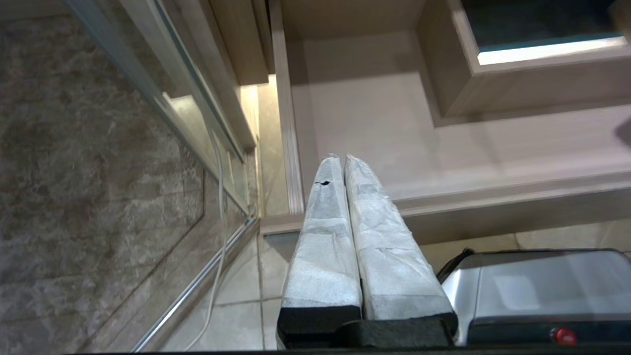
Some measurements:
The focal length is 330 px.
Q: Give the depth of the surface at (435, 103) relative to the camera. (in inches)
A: 22.2 inches
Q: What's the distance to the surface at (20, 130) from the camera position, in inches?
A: 32.0 inches
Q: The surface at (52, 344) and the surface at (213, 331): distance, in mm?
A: 309 millimetres
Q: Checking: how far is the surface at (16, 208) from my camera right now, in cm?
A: 72.9 centimetres
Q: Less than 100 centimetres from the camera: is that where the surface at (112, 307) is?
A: yes
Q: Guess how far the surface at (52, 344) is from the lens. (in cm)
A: 62.2 centimetres
